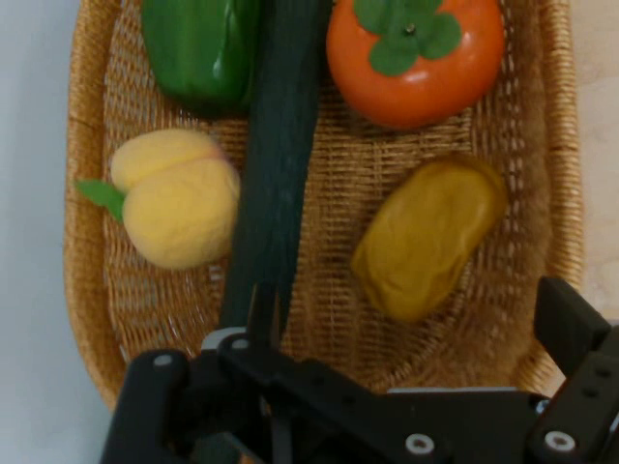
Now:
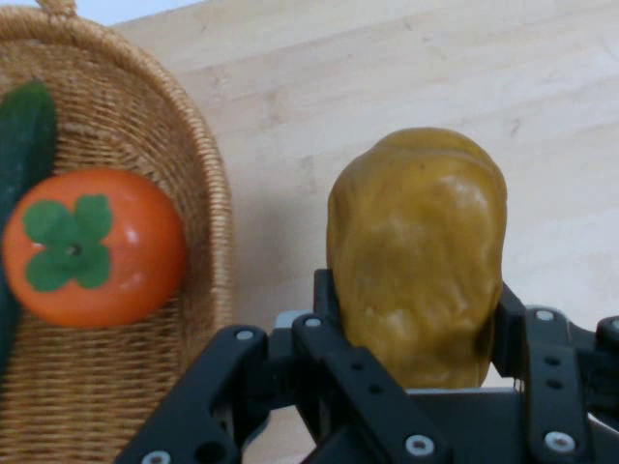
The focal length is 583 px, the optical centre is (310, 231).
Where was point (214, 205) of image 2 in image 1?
out of view
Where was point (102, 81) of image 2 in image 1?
out of view
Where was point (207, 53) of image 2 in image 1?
out of view
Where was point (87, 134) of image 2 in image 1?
out of view
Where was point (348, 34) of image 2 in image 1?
out of view
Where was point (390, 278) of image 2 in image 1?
out of view
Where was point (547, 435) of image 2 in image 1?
on the gripper
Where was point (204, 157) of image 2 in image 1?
out of view
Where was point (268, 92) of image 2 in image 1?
out of view
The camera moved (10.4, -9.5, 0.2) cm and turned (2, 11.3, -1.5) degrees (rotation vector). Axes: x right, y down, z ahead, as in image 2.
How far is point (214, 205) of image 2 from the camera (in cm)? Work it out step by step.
Same point in image 1: out of view, so can't triangulate
Depth: about 28.5 cm
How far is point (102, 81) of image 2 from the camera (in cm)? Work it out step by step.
Same point in image 1: out of view, so can't triangulate
Depth: about 34.8 cm
